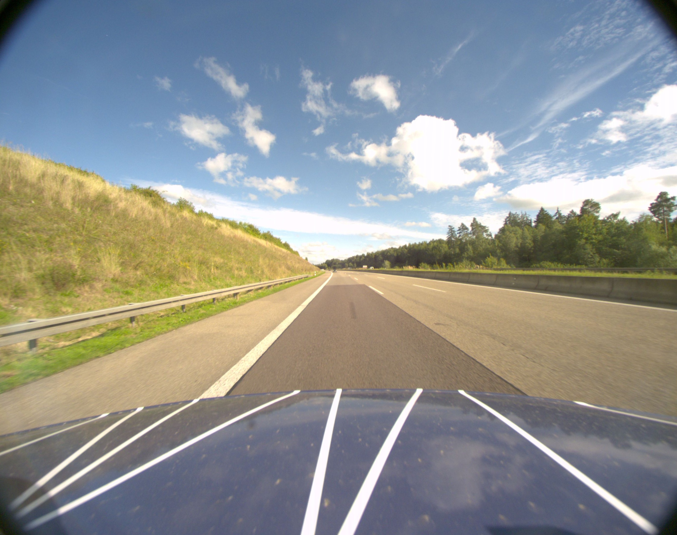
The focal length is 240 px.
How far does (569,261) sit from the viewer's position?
5895 centimetres

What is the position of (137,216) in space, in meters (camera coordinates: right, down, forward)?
(-14.94, -3.92, 17.55)

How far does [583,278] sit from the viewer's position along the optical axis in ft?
35.8

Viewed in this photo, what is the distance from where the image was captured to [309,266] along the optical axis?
227 feet

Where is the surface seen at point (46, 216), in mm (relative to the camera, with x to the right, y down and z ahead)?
(-13297, -2428, 10766)

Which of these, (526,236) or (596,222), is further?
(526,236)

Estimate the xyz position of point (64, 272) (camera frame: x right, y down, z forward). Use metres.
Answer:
(-8.70, 0.07, 7.50)

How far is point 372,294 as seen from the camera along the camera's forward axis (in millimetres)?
14076

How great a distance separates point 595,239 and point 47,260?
84313 millimetres

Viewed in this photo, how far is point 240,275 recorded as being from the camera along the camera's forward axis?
65.3 feet

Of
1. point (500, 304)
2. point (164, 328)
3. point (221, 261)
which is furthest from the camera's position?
point (221, 261)

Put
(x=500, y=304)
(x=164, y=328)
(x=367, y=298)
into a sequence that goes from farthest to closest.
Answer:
(x=367, y=298), (x=500, y=304), (x=164, y=328)

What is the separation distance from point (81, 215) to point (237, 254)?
15.4 m

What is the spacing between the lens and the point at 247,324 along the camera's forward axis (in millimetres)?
7541

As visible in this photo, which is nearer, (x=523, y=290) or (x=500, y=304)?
(x=500, y=304)

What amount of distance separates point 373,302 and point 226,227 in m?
35.4

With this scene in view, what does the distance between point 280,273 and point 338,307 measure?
23408mm

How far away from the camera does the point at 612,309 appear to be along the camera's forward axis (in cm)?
779

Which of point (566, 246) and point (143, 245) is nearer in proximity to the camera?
point (143, 245)

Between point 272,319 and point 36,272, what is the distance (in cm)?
725

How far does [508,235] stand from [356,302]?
84901mm

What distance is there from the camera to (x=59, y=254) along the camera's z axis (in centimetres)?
908

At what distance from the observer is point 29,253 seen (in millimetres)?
8136
